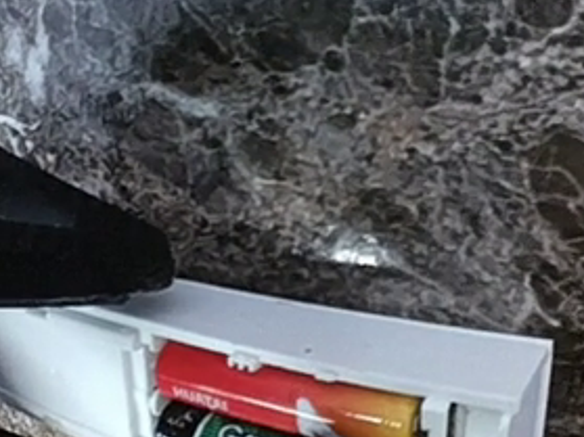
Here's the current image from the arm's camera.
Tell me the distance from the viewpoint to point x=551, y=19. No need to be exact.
3 in

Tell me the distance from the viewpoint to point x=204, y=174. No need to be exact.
5 in

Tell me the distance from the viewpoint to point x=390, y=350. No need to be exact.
4 in

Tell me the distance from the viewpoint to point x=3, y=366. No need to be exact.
5 in

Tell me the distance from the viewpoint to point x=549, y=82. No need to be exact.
4 in

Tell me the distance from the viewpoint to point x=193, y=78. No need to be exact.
5 in

